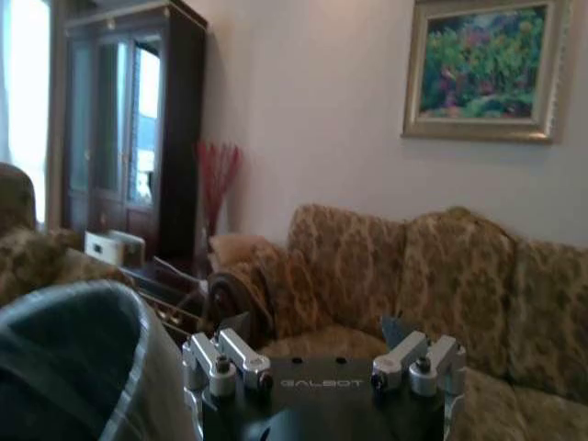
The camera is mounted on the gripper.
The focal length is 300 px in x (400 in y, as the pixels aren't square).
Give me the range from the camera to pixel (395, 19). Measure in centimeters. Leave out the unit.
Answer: 203
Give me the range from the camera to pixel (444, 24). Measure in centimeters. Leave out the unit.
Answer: 187
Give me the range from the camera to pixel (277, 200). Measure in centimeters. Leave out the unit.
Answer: 245
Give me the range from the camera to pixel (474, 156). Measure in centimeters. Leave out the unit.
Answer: 183
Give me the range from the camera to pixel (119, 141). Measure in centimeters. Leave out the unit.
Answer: 276
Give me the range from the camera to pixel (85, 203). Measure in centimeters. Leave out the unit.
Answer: 303
